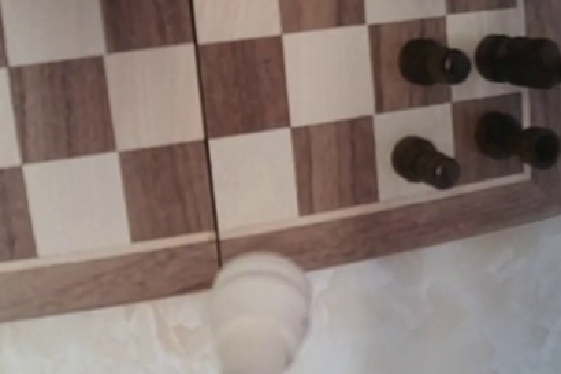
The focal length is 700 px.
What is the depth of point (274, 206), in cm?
22.9
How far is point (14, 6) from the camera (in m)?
0.207
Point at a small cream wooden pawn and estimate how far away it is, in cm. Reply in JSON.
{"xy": [262, 296], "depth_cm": 11.0}
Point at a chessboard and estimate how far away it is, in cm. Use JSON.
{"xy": [97, 117], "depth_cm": 21.6}
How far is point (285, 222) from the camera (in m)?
0.231
